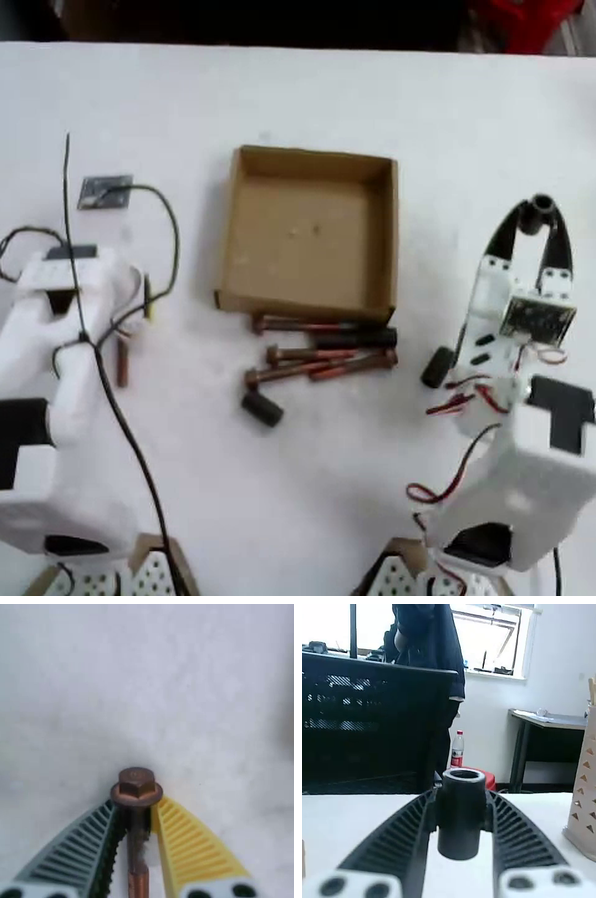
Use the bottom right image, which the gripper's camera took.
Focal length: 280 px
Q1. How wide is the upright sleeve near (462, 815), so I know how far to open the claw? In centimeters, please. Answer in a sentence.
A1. I'd say 2.0 cm.

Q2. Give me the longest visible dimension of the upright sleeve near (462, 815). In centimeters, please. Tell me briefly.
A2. Maybe 4.1 cm.

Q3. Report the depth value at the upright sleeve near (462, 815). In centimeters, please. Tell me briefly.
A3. Looks like 11.7 cm.

